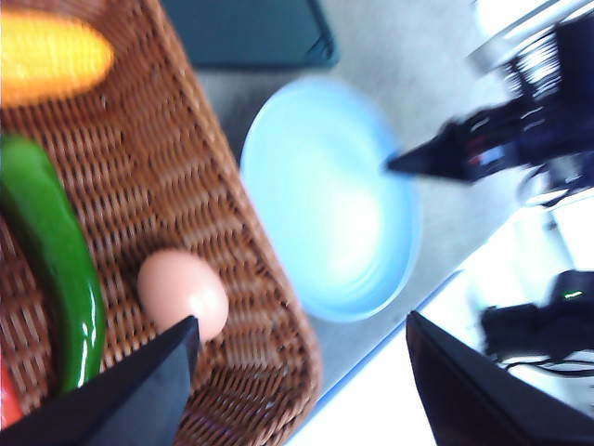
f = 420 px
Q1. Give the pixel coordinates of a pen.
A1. No pen visible

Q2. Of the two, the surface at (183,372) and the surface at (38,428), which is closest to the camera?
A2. surface at (38,428)

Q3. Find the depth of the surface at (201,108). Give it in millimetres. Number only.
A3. 258

